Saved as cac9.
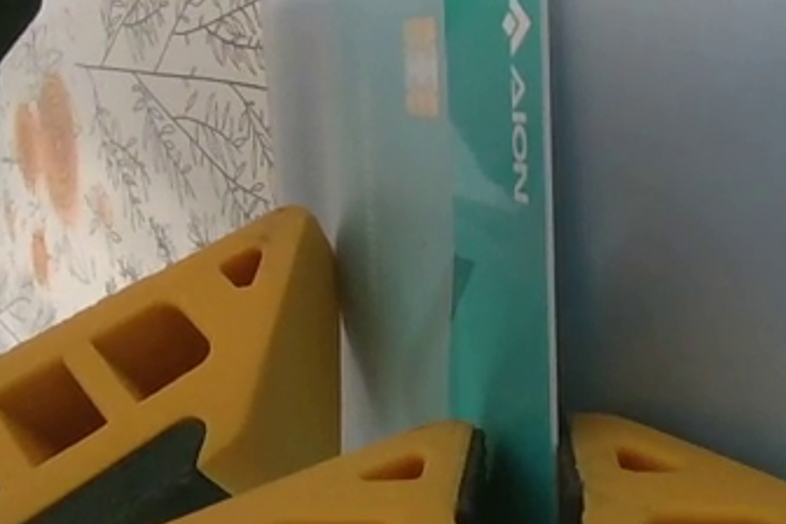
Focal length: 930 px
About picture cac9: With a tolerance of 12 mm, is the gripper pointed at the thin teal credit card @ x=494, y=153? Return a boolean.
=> false
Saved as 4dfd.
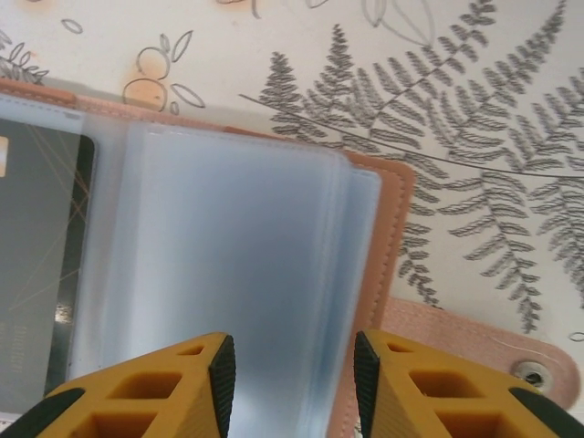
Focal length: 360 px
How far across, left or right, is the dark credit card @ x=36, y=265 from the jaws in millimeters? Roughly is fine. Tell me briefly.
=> I'd say 75 mm left.
